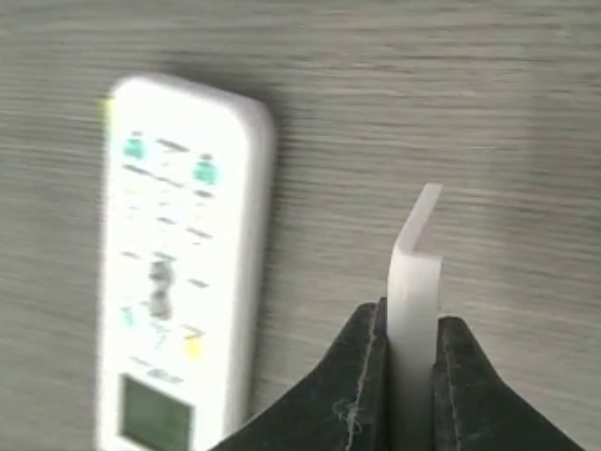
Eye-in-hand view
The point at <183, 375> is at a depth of 9.4 inches.
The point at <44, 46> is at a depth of 10.7 inches.
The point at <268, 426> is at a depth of 3.6 inches.
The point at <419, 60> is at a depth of 7.7 inches.
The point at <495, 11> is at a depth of 7.2 inches.
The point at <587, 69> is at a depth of 6.8 inches.
